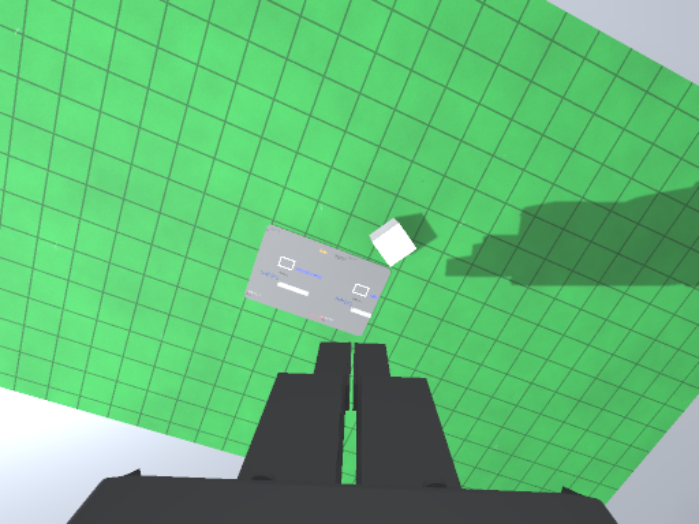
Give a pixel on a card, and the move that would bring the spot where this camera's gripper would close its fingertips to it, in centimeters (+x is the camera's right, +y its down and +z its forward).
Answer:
[316, 281], offset (-2.4, -2.6, 7.9)

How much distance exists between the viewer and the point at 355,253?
218 millimetres

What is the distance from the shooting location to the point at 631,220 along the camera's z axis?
217 millimetres

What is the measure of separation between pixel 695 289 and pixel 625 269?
5.6 centimetres

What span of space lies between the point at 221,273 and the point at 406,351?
139 mm

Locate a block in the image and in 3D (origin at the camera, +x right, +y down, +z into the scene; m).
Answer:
[392, 242], at (0.025, -0.012, 0.196)

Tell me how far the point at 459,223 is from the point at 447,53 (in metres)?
0.10

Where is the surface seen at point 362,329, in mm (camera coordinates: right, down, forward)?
(9, 48, 233)

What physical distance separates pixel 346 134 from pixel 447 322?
0.14 meters

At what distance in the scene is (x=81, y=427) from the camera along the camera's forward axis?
0.25 metres

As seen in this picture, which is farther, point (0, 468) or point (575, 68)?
point (0, 468)

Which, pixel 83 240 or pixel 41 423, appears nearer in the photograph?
pixel 83 240

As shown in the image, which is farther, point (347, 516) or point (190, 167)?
point (190, 167)

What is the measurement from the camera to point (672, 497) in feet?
0.96

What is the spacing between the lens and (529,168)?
205mm

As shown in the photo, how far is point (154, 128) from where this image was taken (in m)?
0.19

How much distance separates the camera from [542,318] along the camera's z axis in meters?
0.24

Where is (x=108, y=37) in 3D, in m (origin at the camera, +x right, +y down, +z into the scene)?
(-0.129, -0.121, 0.178)

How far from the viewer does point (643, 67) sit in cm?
19.0
